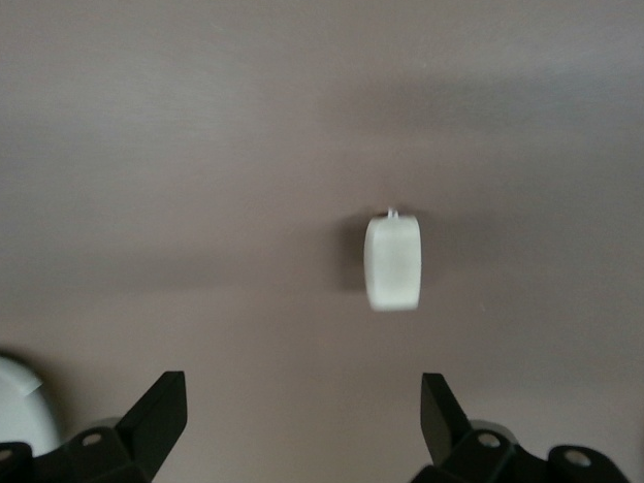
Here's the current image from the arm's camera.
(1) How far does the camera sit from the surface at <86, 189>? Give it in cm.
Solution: Around 29.4 cm
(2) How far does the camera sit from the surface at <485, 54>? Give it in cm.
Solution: Around 26.3 cm
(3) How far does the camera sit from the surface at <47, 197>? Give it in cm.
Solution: Around 29.6 cm
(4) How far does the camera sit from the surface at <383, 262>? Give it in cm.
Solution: Around 26.9 cm
